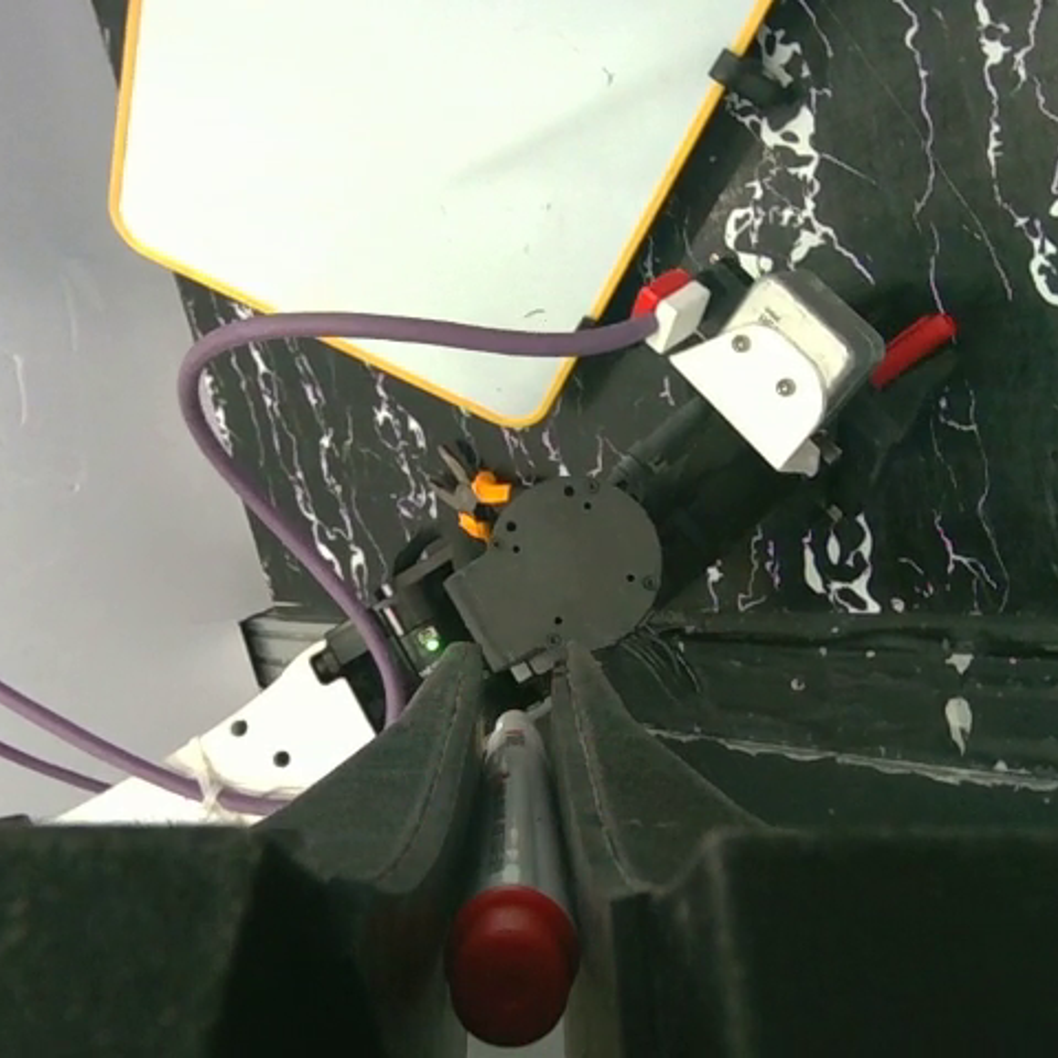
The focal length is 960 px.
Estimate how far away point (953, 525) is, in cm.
45.5
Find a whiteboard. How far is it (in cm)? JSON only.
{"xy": [402, 155], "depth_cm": 49.0}
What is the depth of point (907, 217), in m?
0.427
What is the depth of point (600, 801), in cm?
8.6
